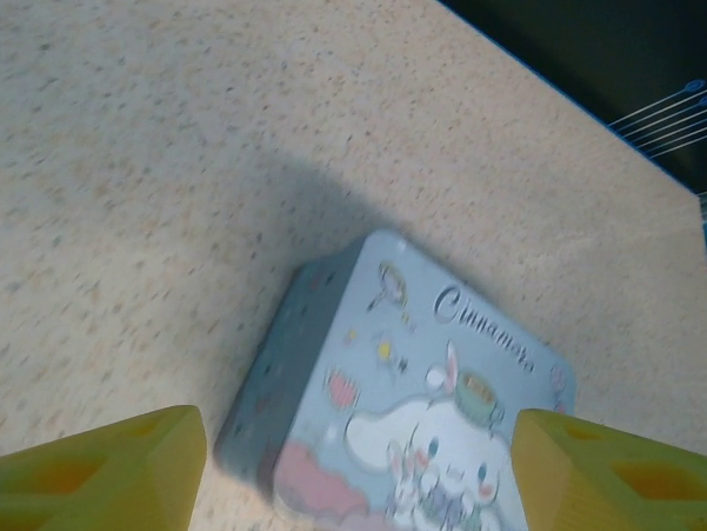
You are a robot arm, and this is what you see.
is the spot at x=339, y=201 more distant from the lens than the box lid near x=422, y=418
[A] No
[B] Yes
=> B
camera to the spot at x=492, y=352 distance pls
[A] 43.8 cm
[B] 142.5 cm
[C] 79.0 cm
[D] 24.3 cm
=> D
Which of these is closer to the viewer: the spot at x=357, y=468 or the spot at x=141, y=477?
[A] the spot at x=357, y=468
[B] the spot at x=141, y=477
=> B
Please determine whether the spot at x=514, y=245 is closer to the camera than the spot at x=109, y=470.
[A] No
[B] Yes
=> A
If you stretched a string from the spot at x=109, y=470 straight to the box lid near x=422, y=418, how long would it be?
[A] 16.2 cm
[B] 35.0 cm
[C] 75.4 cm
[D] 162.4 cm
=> A
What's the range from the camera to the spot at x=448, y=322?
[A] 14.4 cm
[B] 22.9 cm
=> B
